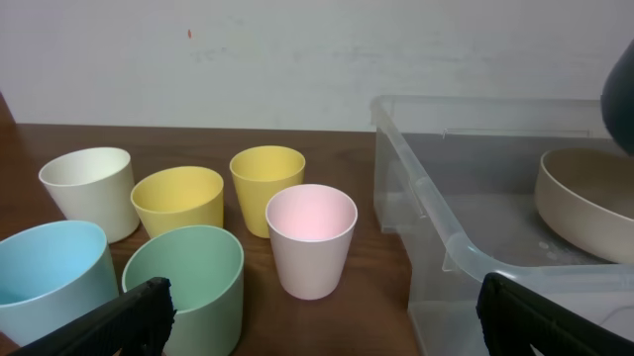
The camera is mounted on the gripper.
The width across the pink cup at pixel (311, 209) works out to 6.6 cm.
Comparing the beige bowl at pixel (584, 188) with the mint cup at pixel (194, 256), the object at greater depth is the beige bowl.
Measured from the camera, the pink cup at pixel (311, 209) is 30.4 cm away.
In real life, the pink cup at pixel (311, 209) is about 10.0 cm long.
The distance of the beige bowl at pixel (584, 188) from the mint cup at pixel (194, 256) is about 43.4 cm.
